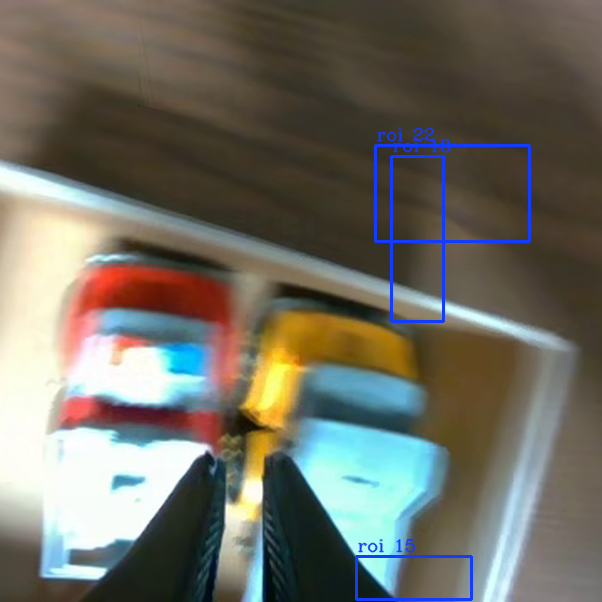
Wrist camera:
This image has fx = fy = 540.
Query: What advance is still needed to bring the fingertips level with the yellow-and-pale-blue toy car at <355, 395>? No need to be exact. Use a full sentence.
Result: For the fingertips to be even with the yellow-and-pale-blue toy car at <355, 395>, the arm must advance 67 millimetres.
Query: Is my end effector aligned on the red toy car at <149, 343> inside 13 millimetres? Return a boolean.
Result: False
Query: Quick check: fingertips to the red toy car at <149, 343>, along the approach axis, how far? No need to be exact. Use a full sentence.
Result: The remaining forward travel before the fingers are even with the red toy car at <149, 343> is 69 millimetres.
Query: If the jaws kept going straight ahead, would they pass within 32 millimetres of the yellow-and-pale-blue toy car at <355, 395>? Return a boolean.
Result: False
